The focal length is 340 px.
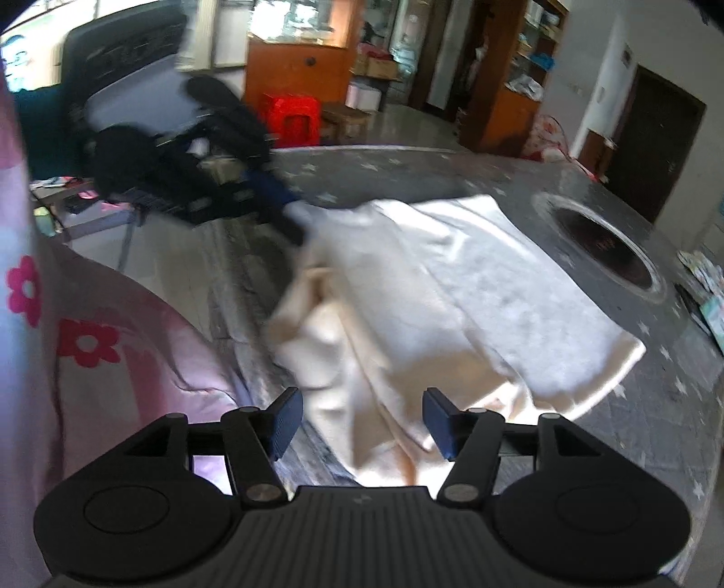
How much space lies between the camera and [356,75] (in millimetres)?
3234

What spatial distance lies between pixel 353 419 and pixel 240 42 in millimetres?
2073

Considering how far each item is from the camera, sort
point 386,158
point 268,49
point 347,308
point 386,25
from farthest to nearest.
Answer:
1. point 386,25
2. point 268,49
3. point 386,158
4. point 347,308

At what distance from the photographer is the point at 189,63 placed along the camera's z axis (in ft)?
3.785

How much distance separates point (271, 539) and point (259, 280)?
0.762 ft

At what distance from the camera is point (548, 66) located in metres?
2.588

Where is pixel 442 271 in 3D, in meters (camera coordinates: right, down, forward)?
(0.073, -0.037, 0.295)

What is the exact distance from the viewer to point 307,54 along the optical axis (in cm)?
164.6

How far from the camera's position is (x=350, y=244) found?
285 mm

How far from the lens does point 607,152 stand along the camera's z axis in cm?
289.5

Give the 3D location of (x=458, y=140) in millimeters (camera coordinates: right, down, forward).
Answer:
(1074, -1901, 3267)

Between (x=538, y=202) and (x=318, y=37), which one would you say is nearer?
(x=538, y=202)

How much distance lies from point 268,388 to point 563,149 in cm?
405.6

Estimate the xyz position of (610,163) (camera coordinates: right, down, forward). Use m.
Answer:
(3.221, -1.932, 3.127)

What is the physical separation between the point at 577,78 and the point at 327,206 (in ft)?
13.177

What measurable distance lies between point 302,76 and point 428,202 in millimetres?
1981

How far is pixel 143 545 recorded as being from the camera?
0.113ft

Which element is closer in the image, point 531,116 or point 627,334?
point 627,334

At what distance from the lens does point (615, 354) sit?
0.257m

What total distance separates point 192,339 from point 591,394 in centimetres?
33.1

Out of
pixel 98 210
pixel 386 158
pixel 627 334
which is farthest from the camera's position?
pixel 98 210

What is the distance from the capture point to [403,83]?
404.3cm

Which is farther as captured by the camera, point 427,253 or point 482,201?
point 482,201
